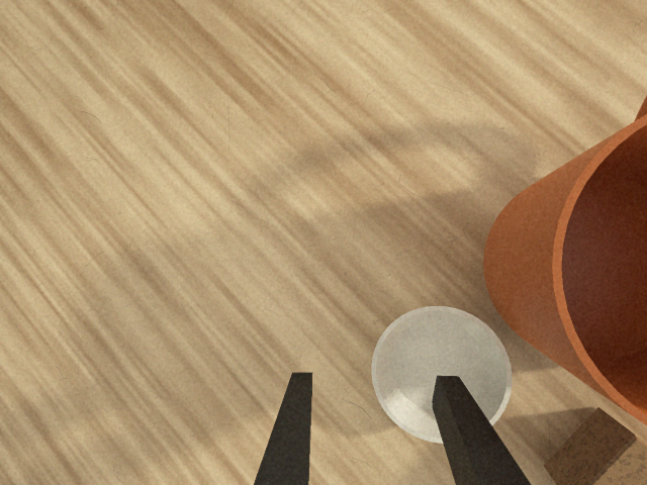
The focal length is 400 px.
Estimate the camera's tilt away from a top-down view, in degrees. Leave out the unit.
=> 12
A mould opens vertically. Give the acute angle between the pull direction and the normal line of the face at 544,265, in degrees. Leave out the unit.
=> 90
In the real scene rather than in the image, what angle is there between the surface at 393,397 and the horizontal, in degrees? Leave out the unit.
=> 68
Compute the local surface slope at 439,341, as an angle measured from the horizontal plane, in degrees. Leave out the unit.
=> 0
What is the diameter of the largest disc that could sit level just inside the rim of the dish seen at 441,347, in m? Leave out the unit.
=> 0.05
